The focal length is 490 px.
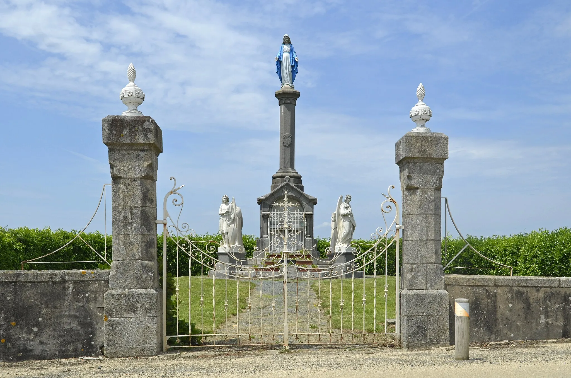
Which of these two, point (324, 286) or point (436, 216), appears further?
point (324, 286)

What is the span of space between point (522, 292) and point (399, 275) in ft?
5.40

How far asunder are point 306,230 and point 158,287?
11804 mm

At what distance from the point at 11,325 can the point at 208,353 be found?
246 cm

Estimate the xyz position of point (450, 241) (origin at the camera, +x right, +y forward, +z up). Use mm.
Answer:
(5606, 16594, -1790)

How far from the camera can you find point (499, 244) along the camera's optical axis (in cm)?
1230

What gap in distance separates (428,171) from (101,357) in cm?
476

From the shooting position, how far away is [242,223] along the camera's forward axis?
17266 millimetres

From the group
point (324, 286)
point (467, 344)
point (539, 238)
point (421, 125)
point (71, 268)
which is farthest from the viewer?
point (71, 268)

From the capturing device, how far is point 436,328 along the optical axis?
6312 mm

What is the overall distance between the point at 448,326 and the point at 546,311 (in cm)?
150

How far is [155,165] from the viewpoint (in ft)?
20.9

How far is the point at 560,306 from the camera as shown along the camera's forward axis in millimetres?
6715

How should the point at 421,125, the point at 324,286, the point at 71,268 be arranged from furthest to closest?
the point at 71,268, the point at 324,286, the point at 421,125

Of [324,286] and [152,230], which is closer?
[152,230]

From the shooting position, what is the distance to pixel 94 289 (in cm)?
614

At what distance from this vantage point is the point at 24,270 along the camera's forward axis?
6.06 meters

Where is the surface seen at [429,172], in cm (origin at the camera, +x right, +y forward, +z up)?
(189, 645, 21)

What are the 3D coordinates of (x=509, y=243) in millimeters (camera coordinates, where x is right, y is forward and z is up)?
(5360, 11703, -1309)

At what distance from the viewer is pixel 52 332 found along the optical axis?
6.10 metres

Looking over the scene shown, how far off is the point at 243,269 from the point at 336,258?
177 centimetres

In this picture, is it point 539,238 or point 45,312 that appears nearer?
point 45,312

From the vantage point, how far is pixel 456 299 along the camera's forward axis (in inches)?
223
